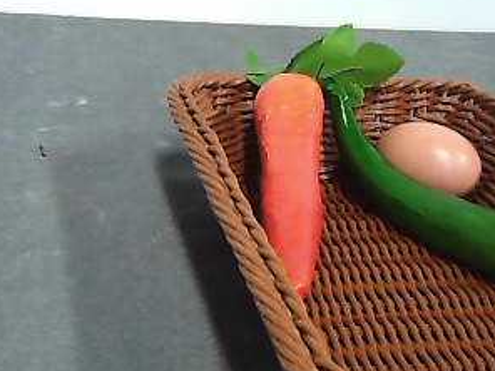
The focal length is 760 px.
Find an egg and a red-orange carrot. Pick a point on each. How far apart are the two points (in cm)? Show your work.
Egg: pixel (435, 154), depth ≈ 41.4 cm
Red-orange carrot: pixel (290, 107), depth ≈ 38.9 cm
Gap across the image ≈ 8.5 cm
Depth gap = 41.4 - 38.9 = 2.5 cm
Total distance = √(gap across the image² + depth gap²) = √(8.5² + 2.5²) = 8.9 cm
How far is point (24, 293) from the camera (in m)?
0.352
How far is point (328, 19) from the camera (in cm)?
76.6
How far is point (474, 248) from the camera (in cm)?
36.6
